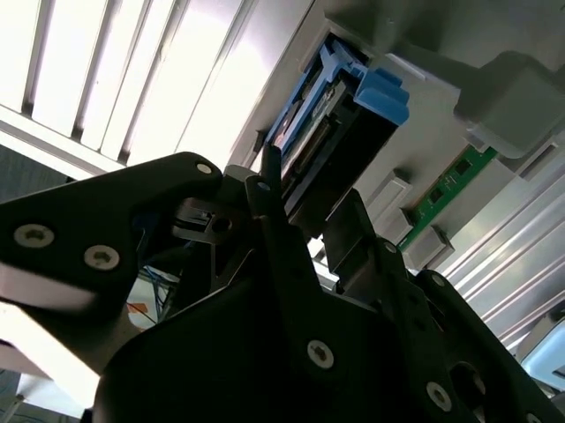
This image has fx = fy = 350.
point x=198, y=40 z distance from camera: 24.5 cm
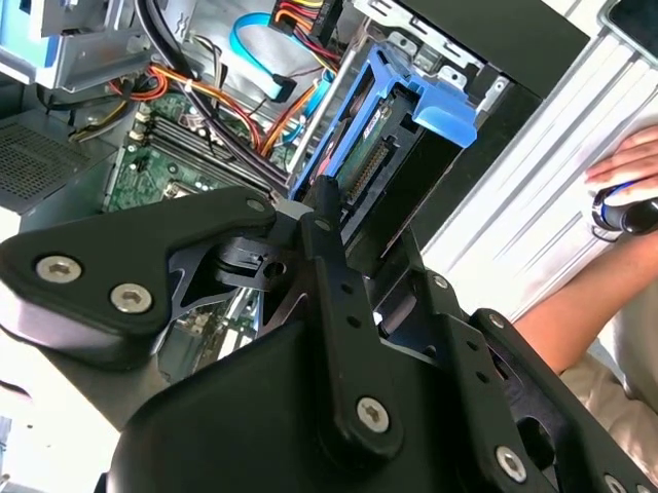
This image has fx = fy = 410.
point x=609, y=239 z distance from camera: 45.7 cm
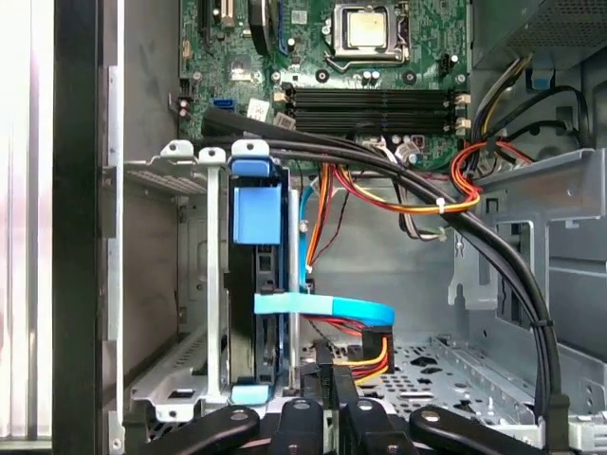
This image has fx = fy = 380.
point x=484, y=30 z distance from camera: 31.1 cm
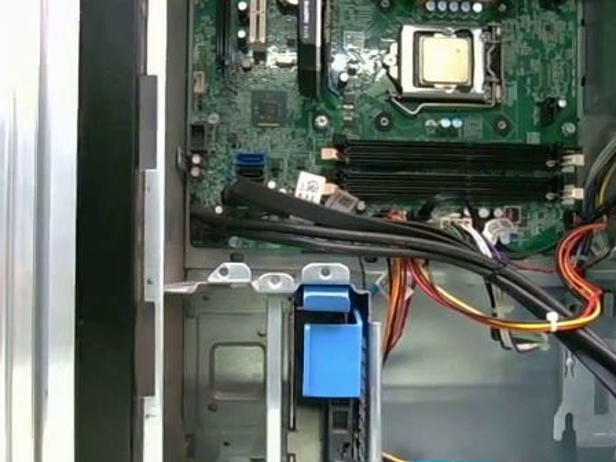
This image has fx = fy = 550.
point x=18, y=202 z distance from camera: 35.3 cm
